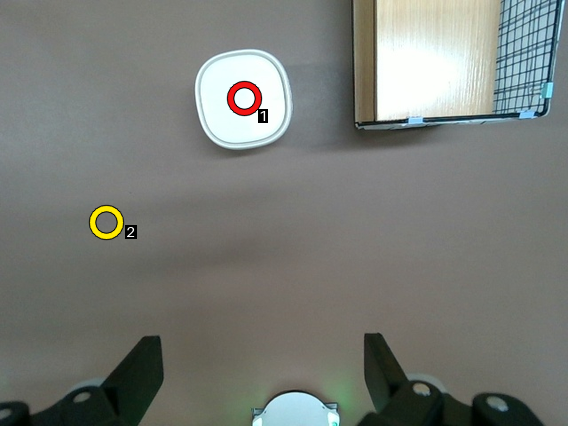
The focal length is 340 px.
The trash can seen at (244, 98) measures 13.2 cm across.
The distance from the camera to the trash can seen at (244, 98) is 47.1 cm.
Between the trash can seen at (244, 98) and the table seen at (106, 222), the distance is 38.4 cm.
